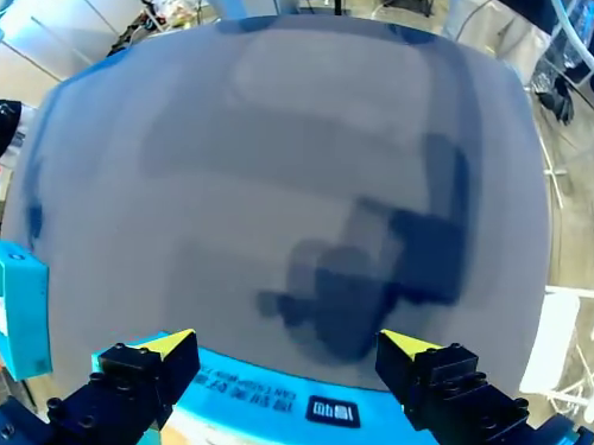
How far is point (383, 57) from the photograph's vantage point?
1.152 feet

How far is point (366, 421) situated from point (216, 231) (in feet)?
0.973

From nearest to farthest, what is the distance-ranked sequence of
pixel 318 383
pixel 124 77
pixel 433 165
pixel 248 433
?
pixel 248 433, pixel 318 383, pixel 433 165, pixel 124 77

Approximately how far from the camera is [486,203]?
288 millimetres

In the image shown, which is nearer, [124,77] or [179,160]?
[179,160]

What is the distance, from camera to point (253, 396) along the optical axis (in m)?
0.211

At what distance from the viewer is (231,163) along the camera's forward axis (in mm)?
345

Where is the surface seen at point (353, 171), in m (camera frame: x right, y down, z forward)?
(0.074, -0.068, 0.320)

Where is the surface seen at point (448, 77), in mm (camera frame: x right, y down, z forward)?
(268, -261, 331)

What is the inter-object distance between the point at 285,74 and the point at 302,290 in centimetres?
33.7

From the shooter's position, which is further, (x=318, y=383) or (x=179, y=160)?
(x=179, y=160)

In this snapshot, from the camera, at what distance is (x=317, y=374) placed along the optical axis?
0.278 m

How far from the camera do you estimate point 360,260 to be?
0.299 meters

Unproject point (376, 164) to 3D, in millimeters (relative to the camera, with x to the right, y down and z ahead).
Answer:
(105, -79, 318)

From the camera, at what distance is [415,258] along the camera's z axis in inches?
11.44

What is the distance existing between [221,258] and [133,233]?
0.172 meters

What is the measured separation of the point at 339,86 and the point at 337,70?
3.7 centimetres

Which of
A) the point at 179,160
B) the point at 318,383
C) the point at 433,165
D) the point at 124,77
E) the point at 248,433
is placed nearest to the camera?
the point at 248,433

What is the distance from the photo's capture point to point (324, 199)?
318 millimetres

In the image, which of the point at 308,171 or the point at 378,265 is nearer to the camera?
the point at 378,265

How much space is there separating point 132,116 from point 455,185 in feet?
1.929

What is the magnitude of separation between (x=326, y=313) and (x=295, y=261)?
0.248 ft

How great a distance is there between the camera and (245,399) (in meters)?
0.203
